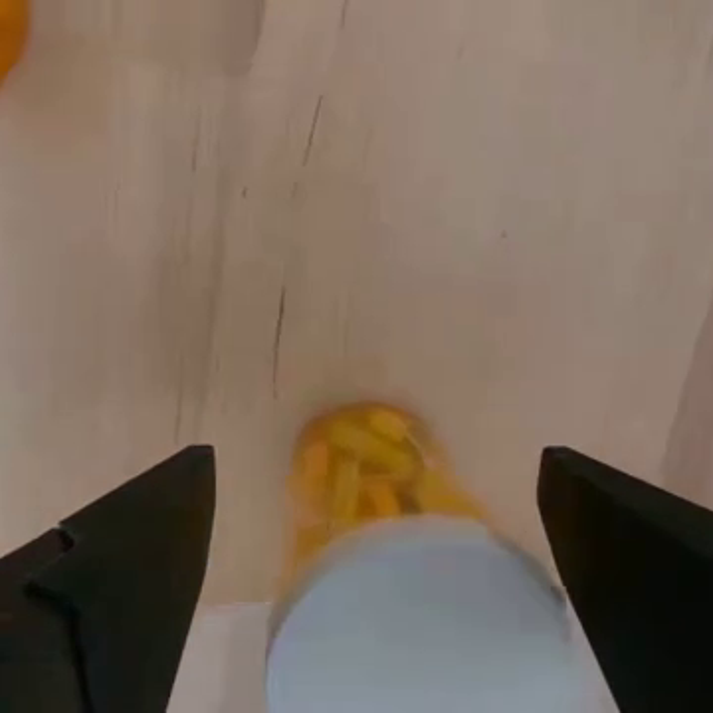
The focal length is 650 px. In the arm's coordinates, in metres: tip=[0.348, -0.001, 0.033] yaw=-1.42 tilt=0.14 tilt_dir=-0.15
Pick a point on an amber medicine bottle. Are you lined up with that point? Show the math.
Amber medicine bottle: pixel (401, 565)
Going straight down, the gripper lands at: (389, 470)
Offset right in the picture ≈ -0.001 m
Offset up in the picture ≈ -0.002 m
Picture right, in the arm's axes = (cos(yaw), sin(yaw)) = (cos(-1.42), sin(-1.42)) = (0.150, -0.989)
Picture up, in the arm's axes = (-sin(yaw), cos(yaw)) = (0.989, 0.150)
Move = offset right * picture right + offset up * picture up = -0.001 * (0.150, -0.989) + (-0.002) * (0.989, 0.150) = (-0.002, 0.001) m
Goal = tip + move = (0.348, -0.001) + (-0.002, 0.001) = (0.346, 0.000) m
Length of the move = sqrt((-0.002)^2 + 0.001^2) = 0.002 m
Lined up (within 0.02 m)? 0.002 < 0.02, so yes
